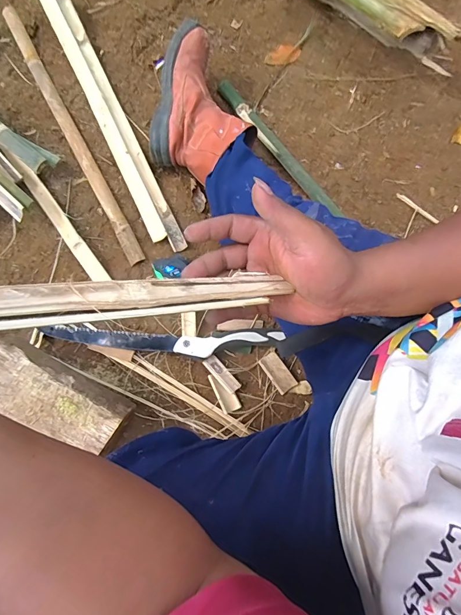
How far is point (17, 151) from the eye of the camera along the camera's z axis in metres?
0.766

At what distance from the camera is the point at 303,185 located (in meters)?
0.813

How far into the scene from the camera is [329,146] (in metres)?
0.841

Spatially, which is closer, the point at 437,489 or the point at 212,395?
the point at 437,489

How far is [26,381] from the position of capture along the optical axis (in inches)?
23.11

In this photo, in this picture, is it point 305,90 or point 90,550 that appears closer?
point 90,550

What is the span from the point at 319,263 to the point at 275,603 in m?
0.217

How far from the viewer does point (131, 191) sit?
80.2cm

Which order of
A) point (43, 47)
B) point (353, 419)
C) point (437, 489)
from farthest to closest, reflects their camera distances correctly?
point (43, 47)
point (353, 419)
point (437, 489)

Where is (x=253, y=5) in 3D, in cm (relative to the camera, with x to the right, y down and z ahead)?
(6.1, -82.0, 96.5)

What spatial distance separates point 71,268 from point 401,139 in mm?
838

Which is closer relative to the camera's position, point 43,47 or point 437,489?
point 437,489

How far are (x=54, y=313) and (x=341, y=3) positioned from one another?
1.055m

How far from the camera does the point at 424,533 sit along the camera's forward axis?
181 millimetres

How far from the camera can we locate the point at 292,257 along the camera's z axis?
28.1cm

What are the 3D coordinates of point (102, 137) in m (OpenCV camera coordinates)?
(-0.304, -0.403, 0.829)

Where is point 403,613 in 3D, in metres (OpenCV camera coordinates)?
(0.083, 0.147, 0.169)

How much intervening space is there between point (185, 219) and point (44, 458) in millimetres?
665

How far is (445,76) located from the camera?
2.890ft

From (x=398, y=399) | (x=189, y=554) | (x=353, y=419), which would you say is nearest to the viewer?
(x=189, y=554)

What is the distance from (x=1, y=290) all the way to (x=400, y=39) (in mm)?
1012

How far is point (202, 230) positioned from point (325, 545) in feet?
0.946

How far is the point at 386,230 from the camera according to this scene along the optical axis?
2.661 feet
